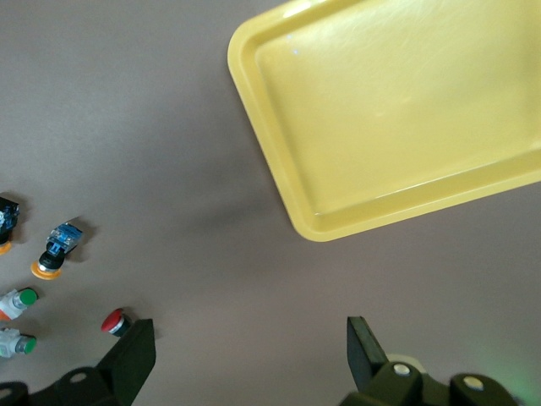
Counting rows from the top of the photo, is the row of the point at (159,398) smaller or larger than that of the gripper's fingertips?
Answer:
The row number is larger for the point at (159,398).
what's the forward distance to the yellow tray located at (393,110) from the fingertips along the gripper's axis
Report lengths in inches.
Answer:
8.6 inches or so.
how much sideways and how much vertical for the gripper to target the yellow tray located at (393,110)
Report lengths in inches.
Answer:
The move is 5.9 inches to the right and 5.5 inches up.
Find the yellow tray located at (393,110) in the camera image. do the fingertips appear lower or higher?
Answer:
In the camera image, the fingertips appear lower than the yellow tray located at (393,110).
